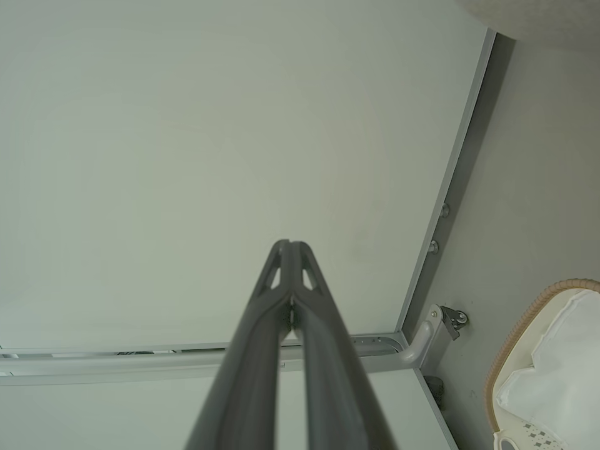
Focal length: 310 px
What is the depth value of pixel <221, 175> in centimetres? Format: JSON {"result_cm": 63}
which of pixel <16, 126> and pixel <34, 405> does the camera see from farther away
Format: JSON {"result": "pixel <34, 405>"}
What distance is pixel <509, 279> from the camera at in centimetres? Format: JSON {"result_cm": 62}
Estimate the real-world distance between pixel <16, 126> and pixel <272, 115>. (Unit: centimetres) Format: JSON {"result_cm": 47}
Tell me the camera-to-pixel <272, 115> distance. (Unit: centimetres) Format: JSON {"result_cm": 58}
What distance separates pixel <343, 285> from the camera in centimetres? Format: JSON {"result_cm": 83}
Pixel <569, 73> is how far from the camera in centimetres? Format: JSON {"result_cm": 49}
